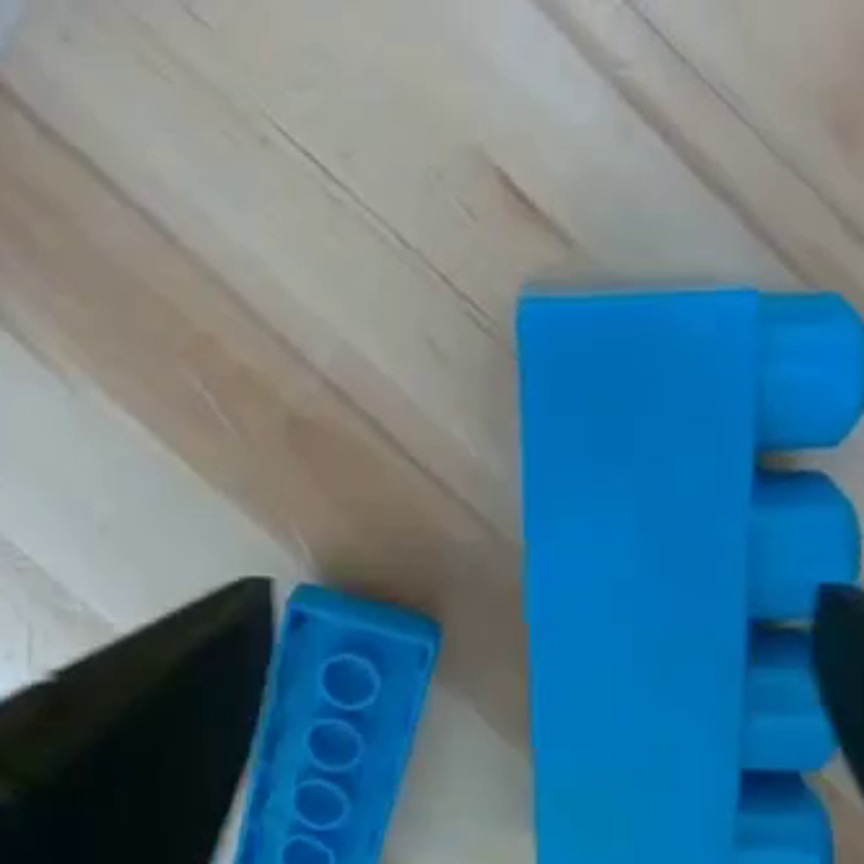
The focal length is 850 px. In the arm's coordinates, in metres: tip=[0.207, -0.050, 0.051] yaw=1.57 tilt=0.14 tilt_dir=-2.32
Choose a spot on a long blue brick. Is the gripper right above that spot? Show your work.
Long blue brick: pixel (647, 624)
Where the gripper would land: (553, 529)
Gap right in the image ~ 0.017 m
Gap up in the image ~ -0.017 m
Image right, in the arm's axes = (cos(yaw), sin(yaw)) = (cos(1.57), sin(1.57)) = (0.001, 1.000)
Image up, in the arm's axes = (-sin(yaw), cos(yaw)) = (-1.000, 0.001)
Move = gap right * image right + gap up * image up = 0.017 * (0.001, 1.000) + (-0.017) * (-1.000, 0.001) = (0.017, 0.017) m
Target = tip + move = (0.207, -0.050) + (0.017, 0.017) = (0.224, -0.033) m
Length of the move = sqrt(0.017**2 + 0.017**2) = 0.024 m
Lined up (within 0.02 m)? 0.024 >= 0.02, so no
